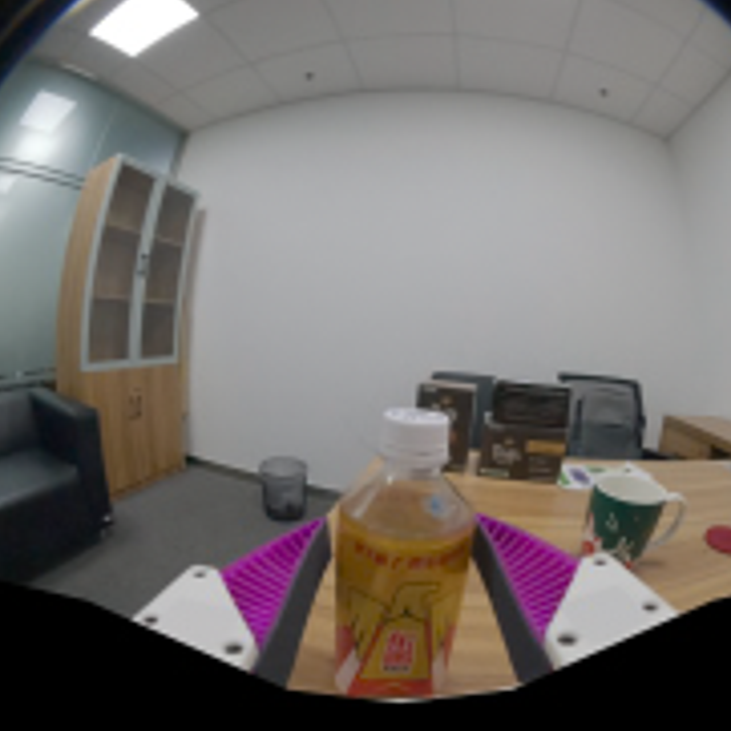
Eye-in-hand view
The surface at <341, 640> and the white cup: which one is nearer to the camera?
The surface at <341, 640>.
Give a pixel on a pale cap, and its distance along the optical axis in feet.
<413, 446>, 0.4 feet
